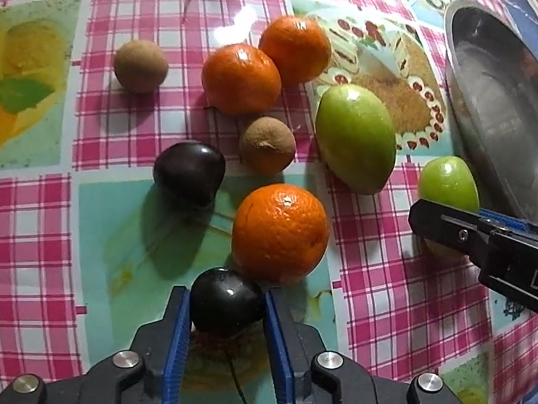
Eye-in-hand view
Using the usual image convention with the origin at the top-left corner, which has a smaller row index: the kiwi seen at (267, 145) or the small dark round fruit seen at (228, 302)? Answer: the kiwi
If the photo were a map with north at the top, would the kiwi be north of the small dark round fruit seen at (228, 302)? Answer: yes
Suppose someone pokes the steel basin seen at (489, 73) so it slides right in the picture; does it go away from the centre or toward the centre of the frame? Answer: away from the centre
